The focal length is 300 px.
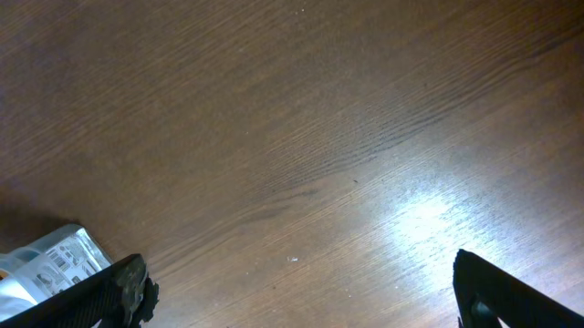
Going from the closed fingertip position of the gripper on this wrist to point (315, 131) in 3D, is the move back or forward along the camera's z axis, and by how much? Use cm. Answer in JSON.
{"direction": "forward", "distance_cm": 22.2}

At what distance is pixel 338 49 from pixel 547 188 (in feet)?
0.984

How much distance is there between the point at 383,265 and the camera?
35.7cm

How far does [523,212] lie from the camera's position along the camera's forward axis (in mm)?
354

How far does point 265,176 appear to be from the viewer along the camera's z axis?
323 mm

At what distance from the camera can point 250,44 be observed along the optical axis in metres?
0.294

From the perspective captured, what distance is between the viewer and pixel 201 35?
289 mm

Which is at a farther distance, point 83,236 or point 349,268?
point 349,268

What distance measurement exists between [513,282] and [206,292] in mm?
340

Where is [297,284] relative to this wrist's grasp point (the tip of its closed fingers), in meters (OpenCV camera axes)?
(0.009, 0.112, 0.260)

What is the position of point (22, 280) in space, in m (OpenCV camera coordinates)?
(-0.209, 0.092, 0.230)

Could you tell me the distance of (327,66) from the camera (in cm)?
30.3

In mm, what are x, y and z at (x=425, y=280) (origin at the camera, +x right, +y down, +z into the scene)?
(169, 146, 365)

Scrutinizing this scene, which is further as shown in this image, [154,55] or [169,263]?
[169,263]

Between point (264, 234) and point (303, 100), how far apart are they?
0.156 meters

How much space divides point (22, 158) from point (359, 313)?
16.46 inches

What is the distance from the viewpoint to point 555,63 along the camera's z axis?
1.041ft

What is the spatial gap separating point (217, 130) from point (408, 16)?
227 mm

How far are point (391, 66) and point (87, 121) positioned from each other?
317 millimetres

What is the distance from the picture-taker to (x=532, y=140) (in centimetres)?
33.5

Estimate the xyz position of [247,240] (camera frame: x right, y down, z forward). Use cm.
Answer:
(-4.7, 8.9, 33.8)

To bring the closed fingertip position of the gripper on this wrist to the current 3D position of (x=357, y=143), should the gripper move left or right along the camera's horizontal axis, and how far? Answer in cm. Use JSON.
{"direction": "right", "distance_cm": 7.4}

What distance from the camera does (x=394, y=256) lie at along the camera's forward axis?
0.355 meters

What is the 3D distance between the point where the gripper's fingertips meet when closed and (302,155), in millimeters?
231

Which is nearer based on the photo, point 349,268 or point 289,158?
point 289,158
